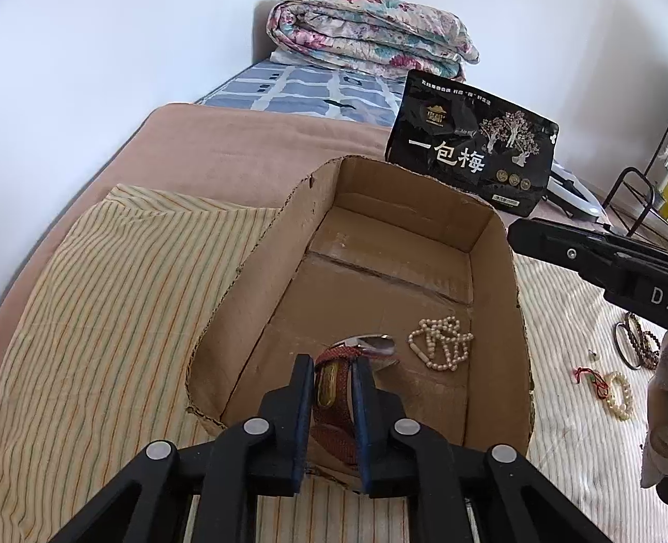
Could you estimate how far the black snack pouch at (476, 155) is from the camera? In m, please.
Around 0.379 m.
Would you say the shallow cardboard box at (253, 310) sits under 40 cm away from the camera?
yes
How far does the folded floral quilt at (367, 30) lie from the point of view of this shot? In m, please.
It's 0.850 m away.
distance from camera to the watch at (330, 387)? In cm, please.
About 11.7 cm from the camera.
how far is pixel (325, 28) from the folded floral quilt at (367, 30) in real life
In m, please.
My estimate is 0.139 m.
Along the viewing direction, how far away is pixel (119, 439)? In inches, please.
5.7 in from the camera.
